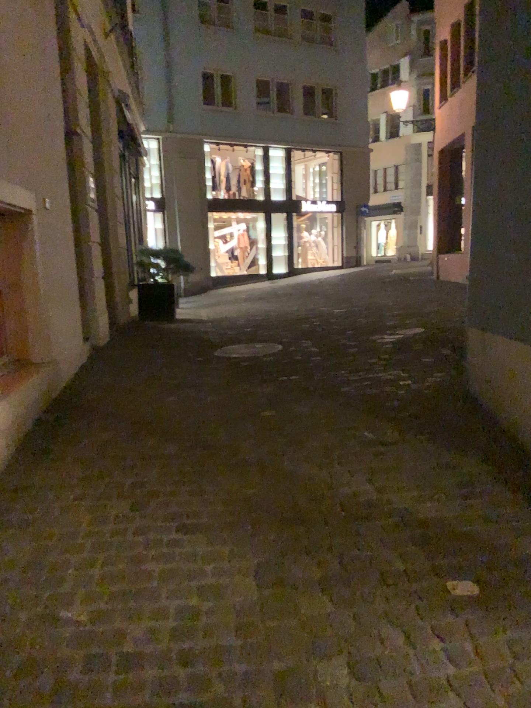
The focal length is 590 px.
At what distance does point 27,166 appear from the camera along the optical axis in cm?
376

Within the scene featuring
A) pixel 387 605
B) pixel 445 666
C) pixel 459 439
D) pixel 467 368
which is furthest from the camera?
pixel 467 368

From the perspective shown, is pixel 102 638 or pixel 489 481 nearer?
pixel 102 638

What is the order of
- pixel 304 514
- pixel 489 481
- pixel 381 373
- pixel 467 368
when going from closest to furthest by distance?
pixel 304 514, pixel 489 481, pixel 467 368, pixel 381 373

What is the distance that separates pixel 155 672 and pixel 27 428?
2.10 metres

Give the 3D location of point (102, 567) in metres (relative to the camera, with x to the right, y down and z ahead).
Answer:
(-0.62, 0.84, 2.24)

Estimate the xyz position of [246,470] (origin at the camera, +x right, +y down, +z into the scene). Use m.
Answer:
(-0.09, 0.64, 3.06)

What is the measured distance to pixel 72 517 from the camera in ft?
8.47

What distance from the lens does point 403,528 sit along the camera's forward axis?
248 cm

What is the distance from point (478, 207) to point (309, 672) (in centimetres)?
284

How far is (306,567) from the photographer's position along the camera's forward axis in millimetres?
2262

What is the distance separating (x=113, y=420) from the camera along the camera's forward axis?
147 inches

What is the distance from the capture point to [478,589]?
2.08 metres

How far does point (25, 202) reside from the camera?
3.66 meters

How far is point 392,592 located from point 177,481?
1252 millimetres

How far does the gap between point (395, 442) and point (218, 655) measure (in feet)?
5.84

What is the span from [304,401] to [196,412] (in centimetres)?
75

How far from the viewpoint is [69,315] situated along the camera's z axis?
4773mm

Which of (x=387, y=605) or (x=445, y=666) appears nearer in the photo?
(x=445, y=666)

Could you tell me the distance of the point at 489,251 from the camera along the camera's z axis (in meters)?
3.59

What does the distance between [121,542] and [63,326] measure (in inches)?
103

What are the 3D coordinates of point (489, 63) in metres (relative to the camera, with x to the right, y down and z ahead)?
(1.27, -1.60, 3.32)

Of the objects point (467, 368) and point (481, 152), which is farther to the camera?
point (467, 368)
